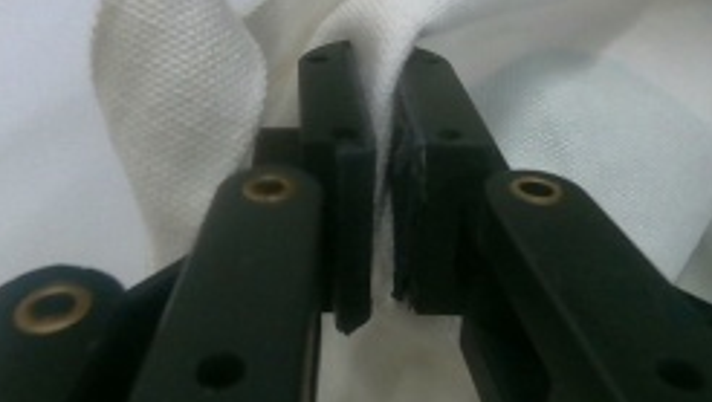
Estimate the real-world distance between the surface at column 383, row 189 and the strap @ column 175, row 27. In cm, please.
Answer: Around 4.2 cm, point to point.
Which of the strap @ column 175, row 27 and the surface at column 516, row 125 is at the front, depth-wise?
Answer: The strap @ column 175, row 27, I think.
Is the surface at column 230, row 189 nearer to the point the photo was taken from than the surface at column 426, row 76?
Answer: yes
